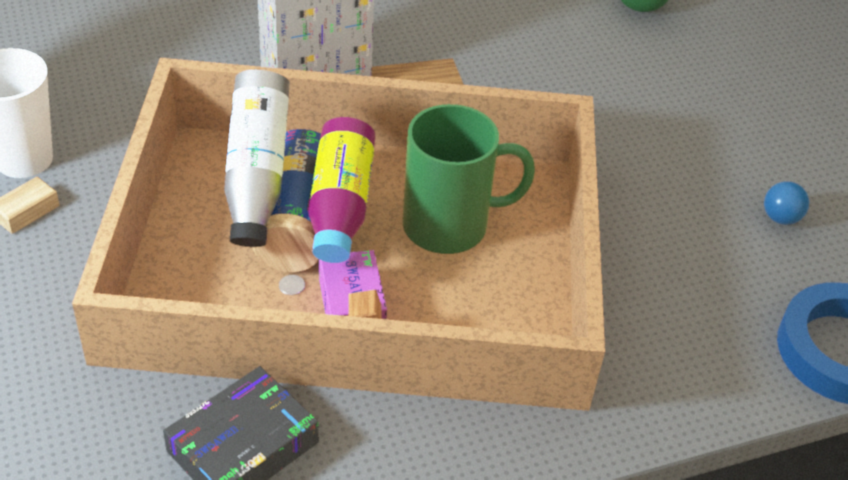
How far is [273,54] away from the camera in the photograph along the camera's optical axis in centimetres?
115.0

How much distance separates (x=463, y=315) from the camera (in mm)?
1007

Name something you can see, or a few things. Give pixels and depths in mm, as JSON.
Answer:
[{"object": "ball", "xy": [786, 203], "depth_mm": 1082}]

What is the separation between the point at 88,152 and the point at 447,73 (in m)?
0.367

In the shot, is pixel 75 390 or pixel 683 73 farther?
pixel 683 73

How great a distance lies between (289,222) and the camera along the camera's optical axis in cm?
98.5

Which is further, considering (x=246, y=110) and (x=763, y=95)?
(x=763, y=95)

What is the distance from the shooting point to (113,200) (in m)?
0.975

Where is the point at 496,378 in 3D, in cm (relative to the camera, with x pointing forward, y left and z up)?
(92.8, -5.6, -10.7)

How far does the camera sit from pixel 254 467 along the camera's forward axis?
33.97 inches

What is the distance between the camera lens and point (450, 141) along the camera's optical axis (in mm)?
1056

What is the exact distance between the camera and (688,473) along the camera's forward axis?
0.940 meters

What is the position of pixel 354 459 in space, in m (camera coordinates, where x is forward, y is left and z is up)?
(0.906, 0.052, -0.166)

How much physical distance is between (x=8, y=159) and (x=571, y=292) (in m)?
0.514

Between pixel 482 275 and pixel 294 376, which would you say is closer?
pixel 294 376

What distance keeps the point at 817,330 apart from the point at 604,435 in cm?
22.6

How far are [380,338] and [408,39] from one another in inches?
18.35

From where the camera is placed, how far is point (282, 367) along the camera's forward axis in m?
0.937
